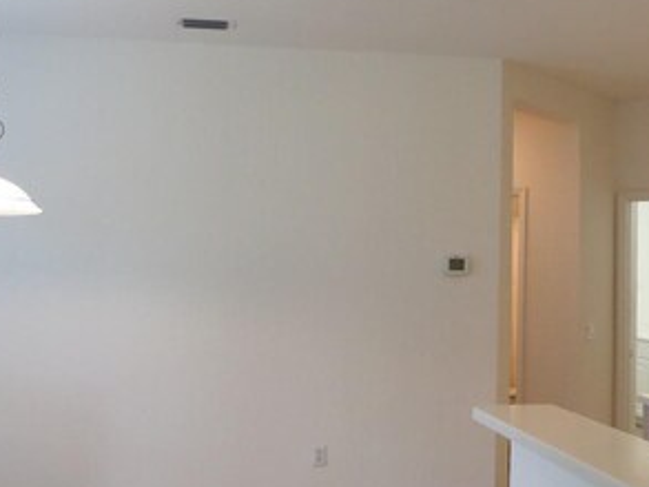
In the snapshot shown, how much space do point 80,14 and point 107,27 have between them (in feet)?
0.97

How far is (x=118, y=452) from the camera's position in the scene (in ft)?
18.4

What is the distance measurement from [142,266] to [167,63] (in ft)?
4.01

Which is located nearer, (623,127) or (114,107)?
(114,107)

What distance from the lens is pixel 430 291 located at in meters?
5.84

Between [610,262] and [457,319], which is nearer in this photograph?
[457,319]

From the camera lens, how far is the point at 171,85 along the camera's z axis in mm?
5692

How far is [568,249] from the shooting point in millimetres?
6960

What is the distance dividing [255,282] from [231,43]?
56.4 inches

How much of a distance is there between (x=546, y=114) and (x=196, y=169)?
248 centimetres

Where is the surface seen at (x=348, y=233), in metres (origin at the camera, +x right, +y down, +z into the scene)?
(0.15, -0.06, 5.79)

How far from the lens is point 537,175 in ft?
24.0

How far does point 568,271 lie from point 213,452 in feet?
9.65

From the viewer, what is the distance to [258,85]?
574cm

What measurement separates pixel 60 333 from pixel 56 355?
130mm

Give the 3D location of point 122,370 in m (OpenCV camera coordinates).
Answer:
(-1.17, 0.74, 5.63)

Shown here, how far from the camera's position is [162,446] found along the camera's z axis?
565cm

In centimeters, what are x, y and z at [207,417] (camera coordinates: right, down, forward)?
(-69, 102, 567)

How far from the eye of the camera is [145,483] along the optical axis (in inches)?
222

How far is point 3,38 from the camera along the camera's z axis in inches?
220

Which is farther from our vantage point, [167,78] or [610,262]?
[610,262]
